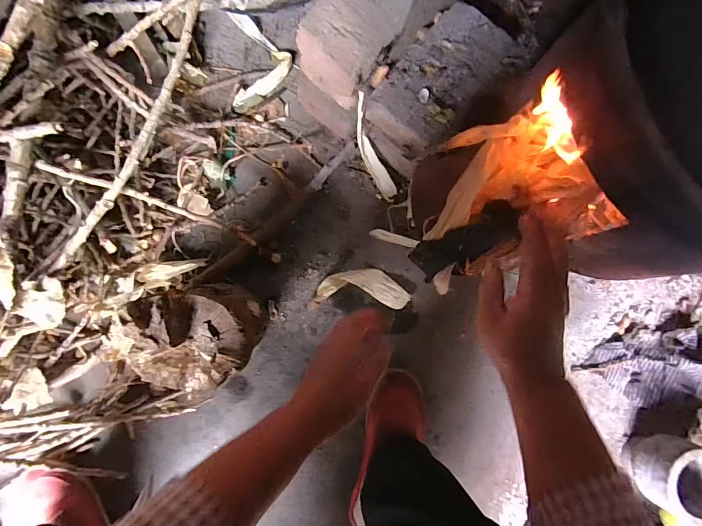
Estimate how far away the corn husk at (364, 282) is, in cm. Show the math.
Endpoints: (317, 287), (411, 296)
Actual span ≈ 15.5 cm
Span in pixels = √((411 − 317)² + (296 − 287)²) = 94 px
Focal length ≈ 390 px
Depth = focal length × actual span / span in pixels = 390 × 15.5 / 94 = 64.3 cm
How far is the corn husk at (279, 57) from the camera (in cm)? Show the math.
Endpoints: (240, 13), (245, 113)
Actual span ≈ 17.4 cm
Span in pixels = √((245 − 240)² + (113 − 13)²) = 100 px
Depth = focal length × actual span / span in pixels = 390 × 17.4 / 100 = 67.9 cm
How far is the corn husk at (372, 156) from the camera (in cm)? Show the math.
Endpoints: (357, 92), (394, 198)
Actual span ≈ 18.0 cm
Span in pixels = √((394 − 357)² + (198 − 92)²) = 112 px
Depth = focal length × actual span / span in pixels = 390 × 18.0 / 112 = 62.7 cm
